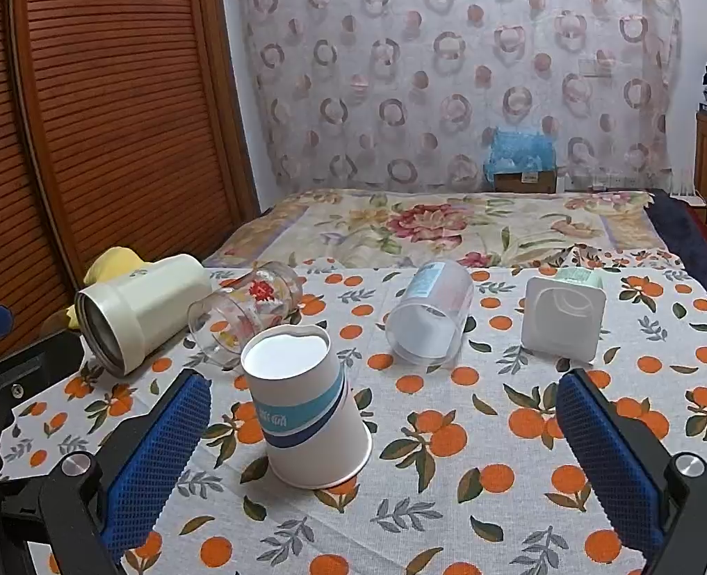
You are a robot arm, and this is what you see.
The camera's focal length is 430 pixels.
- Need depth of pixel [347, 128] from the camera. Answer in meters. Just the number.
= 2.219
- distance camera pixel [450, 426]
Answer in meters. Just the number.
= 0.273
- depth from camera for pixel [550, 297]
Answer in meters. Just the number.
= 0.300
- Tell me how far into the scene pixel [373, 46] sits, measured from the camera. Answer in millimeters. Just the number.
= 1948
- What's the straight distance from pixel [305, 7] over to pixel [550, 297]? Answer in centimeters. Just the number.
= 225.4
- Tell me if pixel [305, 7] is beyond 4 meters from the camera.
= No.
